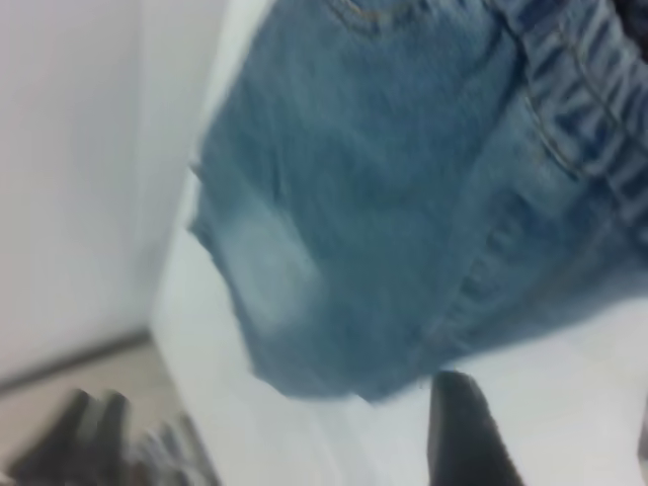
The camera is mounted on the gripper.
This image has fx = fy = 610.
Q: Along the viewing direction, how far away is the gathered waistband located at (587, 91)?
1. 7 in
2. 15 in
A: 1. 7 in
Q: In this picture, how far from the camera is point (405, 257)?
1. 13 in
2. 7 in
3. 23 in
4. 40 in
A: 1. 13 in
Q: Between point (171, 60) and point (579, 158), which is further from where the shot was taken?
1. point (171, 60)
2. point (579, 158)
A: 1. point (171, 60)
